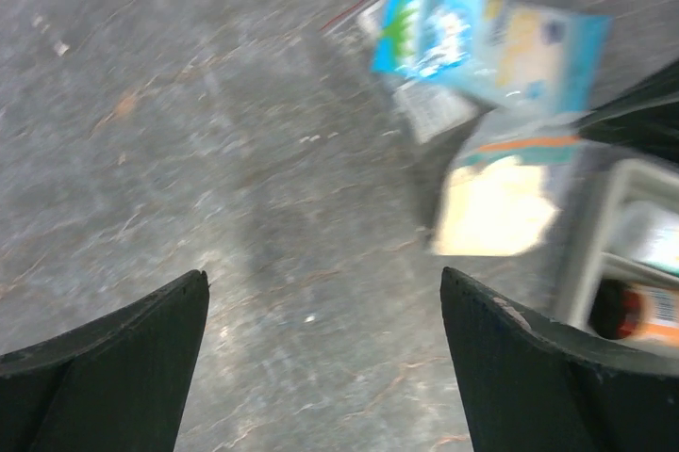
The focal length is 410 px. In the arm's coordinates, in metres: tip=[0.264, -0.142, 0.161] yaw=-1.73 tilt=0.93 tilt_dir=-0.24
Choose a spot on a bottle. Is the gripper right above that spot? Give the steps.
Bottle: pixel (661, 239)
Where the gripper would land: (302, 261)
Error right in the image ≈ 0.247 m
Error up in the image ≈ 0.015 m
Image right, in the arm's axes = (cos(yaw), sin(yaw)) = (cos(-1.73), sin(-1.73)) = (-0.159, -0.987)
Image up, in the arm's axes = (-sin(yaw), cos(yaw)) = (0.987, -0.159)
Move = error right × image right + error up × image up = 0.247 × (-0.159, -0.987) + 0.015 × (0.987, -0.159) = (-0.024, -0.246) m
Goal = tip + move = (0.264, -0.142) + (-0.024, -0.246) = (0.240, -0.388) m
Length of the move = √((-0.024)² + (-0.246)²) = 0.247 m
Lined up (within 0.02 m)? 0.247 ≥ 0.02, so no
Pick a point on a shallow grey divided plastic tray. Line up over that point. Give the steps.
Shallow grey divided plastic tray: pixel (637, 179)
Where the gripper would land: (302, 261)
Error right in the image ≈ 0.248 m
Error up in the image ≈ 0.060 m
Image right, in the arm's axes = (cos(yaw), sin(yaw)) = (cos(-1.73), sin(-1.73)) = (-0.159, -0.987)
Image up, in the arm's axes = (-sin(yaw), cos(yaw)) = (0.987, -0.159)
Move = error right × image right + error up × image up = 0.248 × (-0.159, -0.987) + 0.060 × (0.987, -0.159) = (0.020, -0.254) m
Goal = tip + move = (0.264, -0.142) + (0.020, -0.254) = (0.284, -0.396) m
Length of the move = √(0.020² + (-0.254)²) = 0.255 m
Lined up already (within 0.02 m)? 0.255 ≥ 0.02, so no
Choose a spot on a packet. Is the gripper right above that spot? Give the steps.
Packet: pixel (522, 66)
Where the gripper would land: (302, 261)
Error right in the image ≈ 0.161 m
Error up in the image ≈ 0.143 m
Image right, in the arm's axes = (cos(yaw), sin(yaw)) = (cos(-1.73), sin(-1.73)) = (-0.159, -0.987)
Image up, in the arm's axes = (-sin(yaw), cos(yaw)) = (0.987, -0.159)
Move = error right × image right + error up × image up = 0.161 × (-0.159, -0.987) + 0.143 × (0.987, -0.159) = (0.116, -0.182) m
Goal = tip + move = (0.264, -0.142) + (0.116, -0.182) = (0.380, -0.324) m
Length of the move = √(0.116² + (-0.182)²) = 0.216 m
Lined up (within 0.02 m)? 0.216 ≥ 0.02, so no
